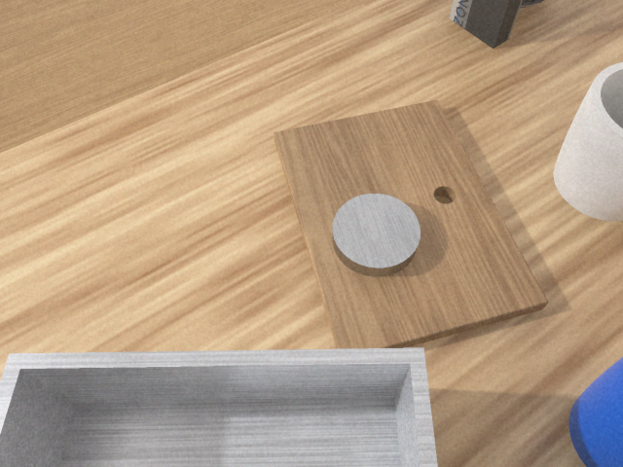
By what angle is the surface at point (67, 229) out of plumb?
90°
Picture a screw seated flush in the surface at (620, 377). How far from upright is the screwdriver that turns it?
89°
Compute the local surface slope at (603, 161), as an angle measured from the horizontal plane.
87°
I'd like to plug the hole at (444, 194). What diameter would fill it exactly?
1.2 centimeters
